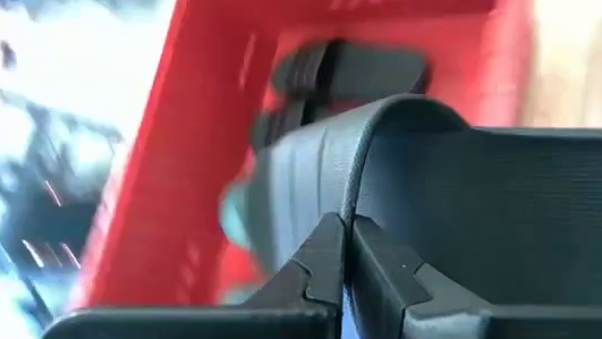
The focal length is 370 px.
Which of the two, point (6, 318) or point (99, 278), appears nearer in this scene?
point (99, 278)

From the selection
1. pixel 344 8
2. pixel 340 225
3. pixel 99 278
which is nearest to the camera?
pixel 340 225

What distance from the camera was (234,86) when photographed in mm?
581

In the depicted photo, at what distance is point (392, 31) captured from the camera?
0.520 meters

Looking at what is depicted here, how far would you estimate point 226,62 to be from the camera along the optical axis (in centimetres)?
56.4

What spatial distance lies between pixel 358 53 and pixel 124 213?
37.6cm

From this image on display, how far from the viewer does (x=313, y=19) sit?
0.570m

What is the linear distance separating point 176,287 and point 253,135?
0.254 metres

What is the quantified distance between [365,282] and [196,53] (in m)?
0.505

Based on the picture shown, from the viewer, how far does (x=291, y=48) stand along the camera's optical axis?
2.056 ft

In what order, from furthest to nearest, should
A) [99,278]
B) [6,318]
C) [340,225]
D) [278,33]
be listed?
1. [6,318]
2. [278,33]
3. [99,278]
4. [340,225]

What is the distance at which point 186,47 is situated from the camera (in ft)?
1.663

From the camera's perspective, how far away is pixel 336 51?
52.3 centimetres

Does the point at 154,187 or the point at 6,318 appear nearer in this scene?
the point at 154,187

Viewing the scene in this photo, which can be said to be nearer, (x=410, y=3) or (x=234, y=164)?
(x=410, y=3)

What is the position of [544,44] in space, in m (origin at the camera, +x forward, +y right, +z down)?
(0.417, 0.288, -0.148)

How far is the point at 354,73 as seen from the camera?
51.3cm

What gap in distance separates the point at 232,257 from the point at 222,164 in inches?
5.76

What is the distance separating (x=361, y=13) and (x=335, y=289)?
1.714 ft

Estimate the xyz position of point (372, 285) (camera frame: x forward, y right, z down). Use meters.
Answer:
(0.075, 0.015, 0.024)

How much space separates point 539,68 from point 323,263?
0.459 m

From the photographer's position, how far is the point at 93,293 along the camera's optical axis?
449 millimetres

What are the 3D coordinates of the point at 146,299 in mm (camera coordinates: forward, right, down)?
(500, -206, 175)
